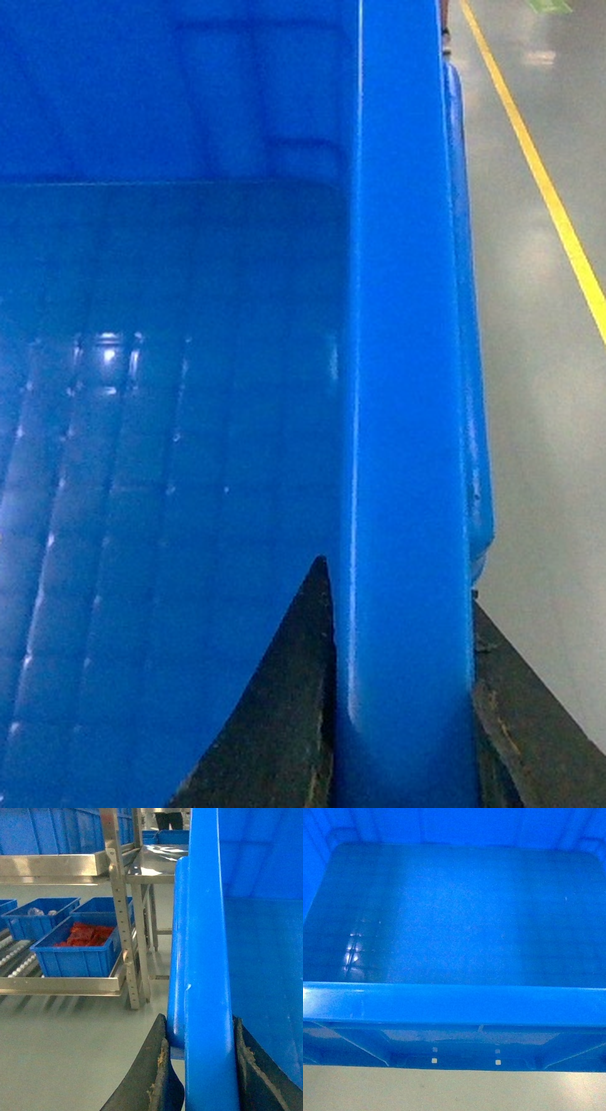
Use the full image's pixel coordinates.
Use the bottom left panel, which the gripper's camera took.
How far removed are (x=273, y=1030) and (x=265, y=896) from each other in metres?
0.14

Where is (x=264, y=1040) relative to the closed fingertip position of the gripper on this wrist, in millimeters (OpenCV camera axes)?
(87, 51, 129)

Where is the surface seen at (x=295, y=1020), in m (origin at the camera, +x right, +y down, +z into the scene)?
(0.137, 0.058, 0.229)

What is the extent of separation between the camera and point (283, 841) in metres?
0.22

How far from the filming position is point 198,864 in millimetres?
112

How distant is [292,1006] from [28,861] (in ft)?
3.02

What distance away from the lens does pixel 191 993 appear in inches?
3.27

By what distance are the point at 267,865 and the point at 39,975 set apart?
1.23m

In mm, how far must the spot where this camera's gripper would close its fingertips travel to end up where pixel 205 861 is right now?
69

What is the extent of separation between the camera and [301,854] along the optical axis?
0.737ft

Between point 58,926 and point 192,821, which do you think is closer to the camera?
point 192,821

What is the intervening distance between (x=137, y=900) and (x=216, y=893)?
1.11 m

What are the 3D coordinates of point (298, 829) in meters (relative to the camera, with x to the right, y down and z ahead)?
(0.123, -0.110, 0.205)

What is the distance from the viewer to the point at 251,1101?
0.233 ft

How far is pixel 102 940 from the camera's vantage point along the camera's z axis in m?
1.43

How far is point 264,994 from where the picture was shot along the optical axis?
0.794ft

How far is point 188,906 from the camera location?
10.1 centimetres

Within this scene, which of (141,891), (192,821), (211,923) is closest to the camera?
(211,923)

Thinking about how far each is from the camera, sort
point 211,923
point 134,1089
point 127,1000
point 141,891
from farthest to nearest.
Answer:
point 127,1000 → point 141,891 → point 211,923 → point 134,1089

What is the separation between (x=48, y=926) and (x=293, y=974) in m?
1.57

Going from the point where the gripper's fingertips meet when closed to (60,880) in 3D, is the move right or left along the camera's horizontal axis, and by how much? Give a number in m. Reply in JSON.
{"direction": "left", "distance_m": 0.331}

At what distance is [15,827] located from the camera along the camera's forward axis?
85.5 cm

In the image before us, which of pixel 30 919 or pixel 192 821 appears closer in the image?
pixel 192 821

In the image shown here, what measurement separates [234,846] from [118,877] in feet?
2.80

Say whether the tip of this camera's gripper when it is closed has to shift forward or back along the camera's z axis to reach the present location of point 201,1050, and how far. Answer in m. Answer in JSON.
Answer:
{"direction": "back", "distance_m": 0.025}

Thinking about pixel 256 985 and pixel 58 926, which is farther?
pixel 58 926

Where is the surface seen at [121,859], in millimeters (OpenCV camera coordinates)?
(-114, -390, 1015)
